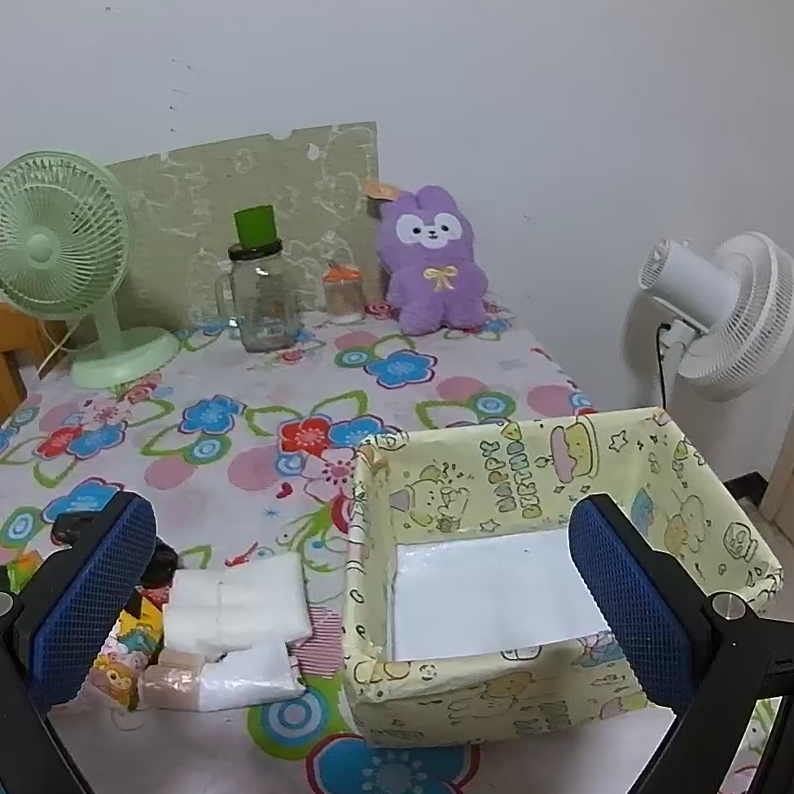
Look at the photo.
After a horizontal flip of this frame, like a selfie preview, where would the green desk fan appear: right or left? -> right
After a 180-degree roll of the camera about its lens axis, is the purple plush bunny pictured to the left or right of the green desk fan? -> left
